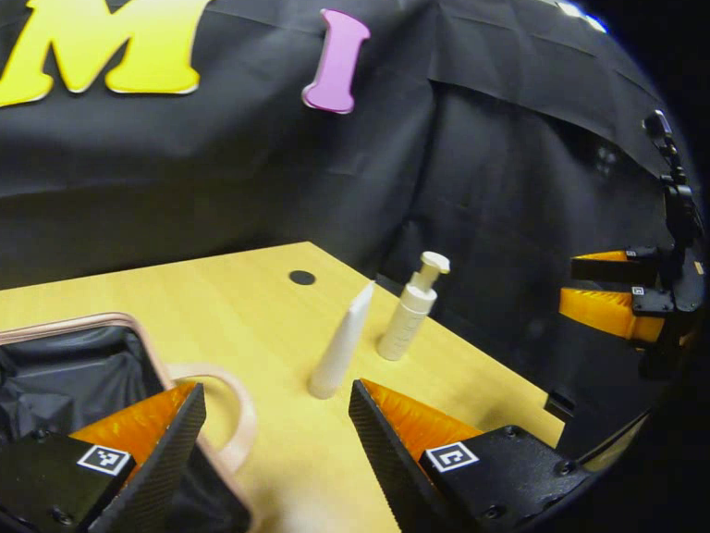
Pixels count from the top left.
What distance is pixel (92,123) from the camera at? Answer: 9.6 inches
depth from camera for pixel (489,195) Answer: 31.5 inches
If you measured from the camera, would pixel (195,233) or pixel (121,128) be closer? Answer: pixel (121,128)
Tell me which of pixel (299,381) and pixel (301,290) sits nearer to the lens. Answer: pixel (299,381)
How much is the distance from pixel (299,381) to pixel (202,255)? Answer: 14.1 inches
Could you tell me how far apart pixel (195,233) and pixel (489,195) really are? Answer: 31.4 inches
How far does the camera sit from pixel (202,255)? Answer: 20.8 inches
